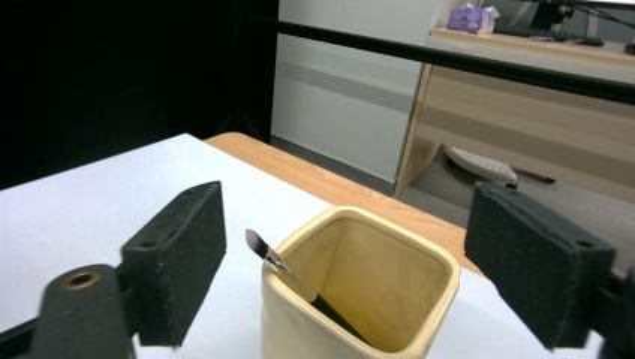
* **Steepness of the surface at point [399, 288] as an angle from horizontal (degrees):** 89°
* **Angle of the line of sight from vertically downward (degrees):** 59°
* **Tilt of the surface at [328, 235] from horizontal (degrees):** 88°
